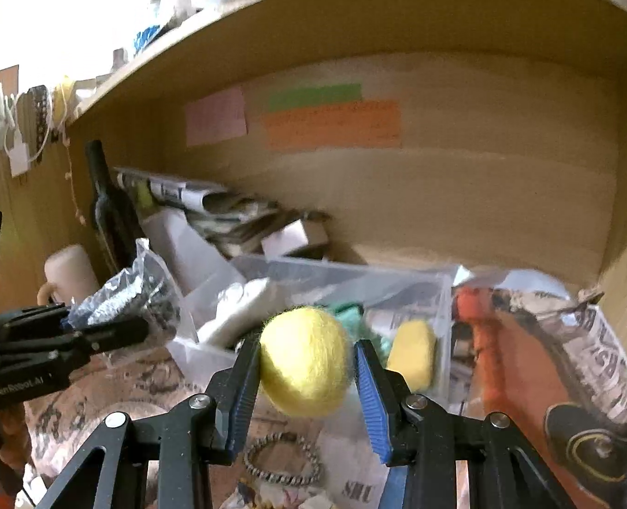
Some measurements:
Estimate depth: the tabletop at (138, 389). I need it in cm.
approximately 25.0 cm
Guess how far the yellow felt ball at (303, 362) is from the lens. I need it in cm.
approximately 10.1 cm
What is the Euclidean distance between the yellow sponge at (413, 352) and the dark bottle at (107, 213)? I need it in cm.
approximately 40.1 cm
